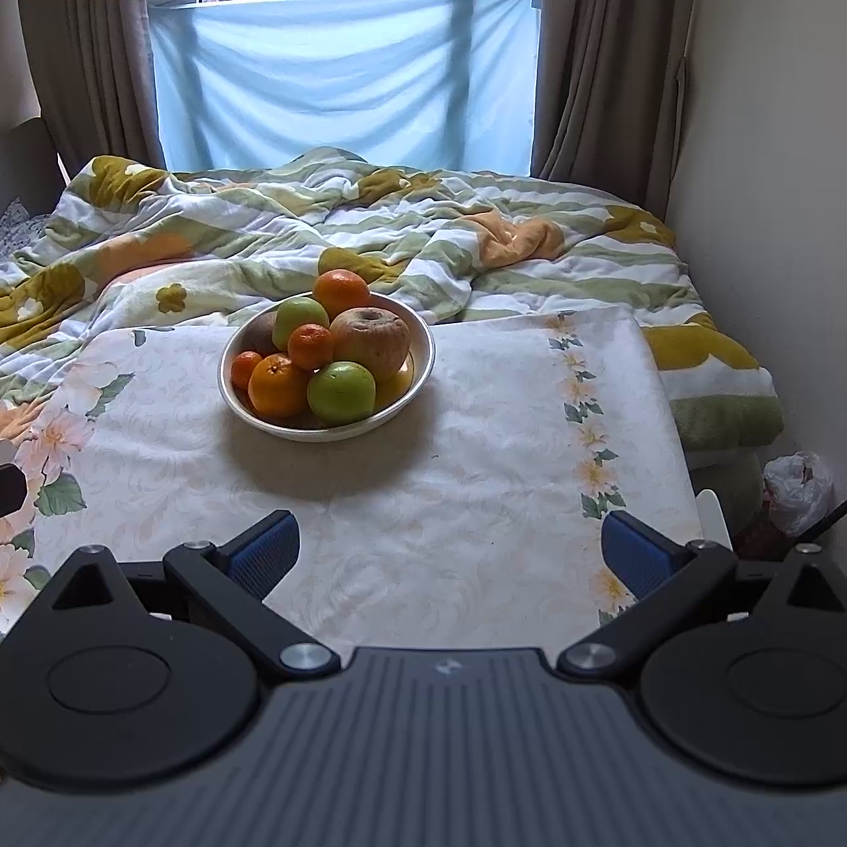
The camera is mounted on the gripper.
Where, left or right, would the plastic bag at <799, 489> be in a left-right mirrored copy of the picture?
left

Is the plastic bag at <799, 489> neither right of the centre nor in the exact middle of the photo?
no

